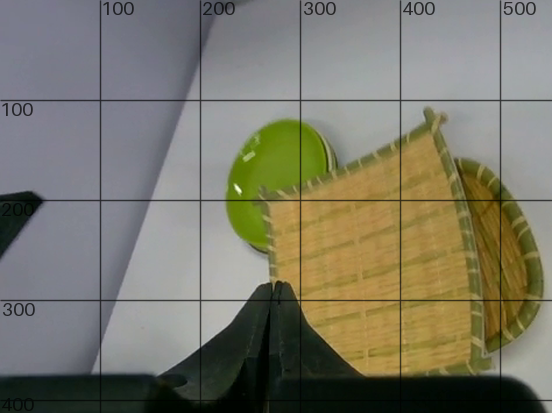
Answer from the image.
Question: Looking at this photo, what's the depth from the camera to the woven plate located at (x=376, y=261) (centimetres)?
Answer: 41.1 cm

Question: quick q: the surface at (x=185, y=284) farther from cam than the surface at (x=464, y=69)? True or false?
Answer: True

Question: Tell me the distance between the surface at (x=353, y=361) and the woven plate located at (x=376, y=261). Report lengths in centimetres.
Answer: 9.0 cm

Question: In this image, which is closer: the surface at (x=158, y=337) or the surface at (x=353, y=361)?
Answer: The surface at (x=353, y=361)

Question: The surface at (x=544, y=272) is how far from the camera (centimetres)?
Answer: 32.7 cm

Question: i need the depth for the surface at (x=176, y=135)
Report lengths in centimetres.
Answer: 81.1 cm

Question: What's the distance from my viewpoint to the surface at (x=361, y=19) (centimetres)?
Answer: 58.4 cm

